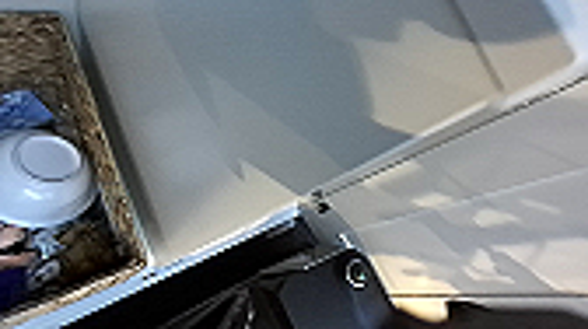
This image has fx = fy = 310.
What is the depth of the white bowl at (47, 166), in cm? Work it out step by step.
Actual size ≈ 15.1 cm
Endpoints: (47, 134), (47, 225)
Size in the image = 225 - 134 = 91 px
Distance from the camera = focal length * actual size / size in the image = 310 * 15.1 / 91 = 51.4 cm
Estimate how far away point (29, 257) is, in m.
0.51
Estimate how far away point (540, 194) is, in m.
0.44
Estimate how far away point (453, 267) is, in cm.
61.2
